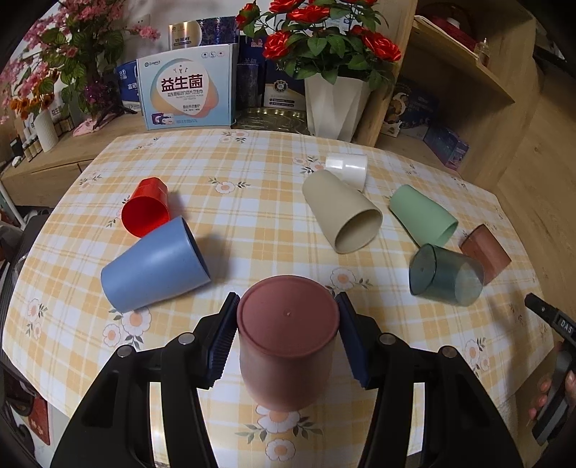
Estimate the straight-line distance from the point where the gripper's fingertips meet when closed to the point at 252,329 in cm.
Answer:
3.5

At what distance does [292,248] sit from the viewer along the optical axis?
0.27 meters

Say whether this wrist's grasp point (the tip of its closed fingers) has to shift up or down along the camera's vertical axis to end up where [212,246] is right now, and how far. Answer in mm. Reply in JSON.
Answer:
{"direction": "up", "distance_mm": 27}

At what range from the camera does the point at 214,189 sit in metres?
0.32

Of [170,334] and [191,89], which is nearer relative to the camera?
[170,334]

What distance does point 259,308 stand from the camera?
10.9 centimetres

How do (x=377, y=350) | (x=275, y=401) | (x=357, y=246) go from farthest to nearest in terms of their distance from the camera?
(x=357, y=246)
(x=275, y=401)
(x=377, y=350)

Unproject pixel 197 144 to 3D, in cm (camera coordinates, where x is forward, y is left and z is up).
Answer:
(40.6, 18.5, 19.6)

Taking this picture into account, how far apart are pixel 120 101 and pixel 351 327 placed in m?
1.02

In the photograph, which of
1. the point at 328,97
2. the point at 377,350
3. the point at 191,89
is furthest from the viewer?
the point at 191,89

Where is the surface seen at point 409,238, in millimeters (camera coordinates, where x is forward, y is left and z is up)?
(309, -192, 2)

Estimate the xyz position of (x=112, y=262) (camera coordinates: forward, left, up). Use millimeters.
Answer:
(166, 168, -23)

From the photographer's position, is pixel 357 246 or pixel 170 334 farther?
pixel 357 246

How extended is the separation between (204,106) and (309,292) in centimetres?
57.6

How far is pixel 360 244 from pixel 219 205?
20.1 centimetres

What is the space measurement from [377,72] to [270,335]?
45.9cm

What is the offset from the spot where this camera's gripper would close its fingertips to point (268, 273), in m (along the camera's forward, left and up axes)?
(0.114, 0.020, -0.003)

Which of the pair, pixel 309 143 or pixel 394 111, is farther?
pixel 394 111

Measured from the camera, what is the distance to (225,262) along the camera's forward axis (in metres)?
0.25

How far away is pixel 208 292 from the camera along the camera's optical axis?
8.69 inches

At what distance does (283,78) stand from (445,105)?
0.65 m

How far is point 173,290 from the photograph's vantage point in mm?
184

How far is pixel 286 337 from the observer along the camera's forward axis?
96mm

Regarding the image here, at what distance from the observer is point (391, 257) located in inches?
11.03

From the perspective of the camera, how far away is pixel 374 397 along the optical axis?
166 millimetres

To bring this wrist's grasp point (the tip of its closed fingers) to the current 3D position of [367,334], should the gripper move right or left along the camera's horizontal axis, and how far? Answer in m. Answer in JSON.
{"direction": "right", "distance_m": 0.033}

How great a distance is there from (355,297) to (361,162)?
20.4 centimetres
